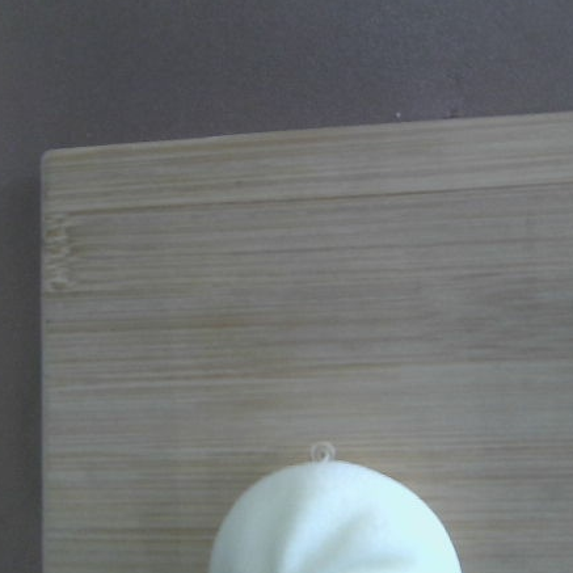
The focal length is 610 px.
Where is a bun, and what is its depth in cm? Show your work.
Pixel: (335, 542)
Edge pixels: (217, 536), (449, 536)
Span in pixels = 449 − 217 = 232 px
True span ≈ 5.3 cm
Distance from the camera = focal length × true span / span in pixels = 610 × 5.3 / 232 = 13.9 cm
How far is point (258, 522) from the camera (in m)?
0.14
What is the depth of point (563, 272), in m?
0.16
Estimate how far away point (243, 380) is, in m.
0.16
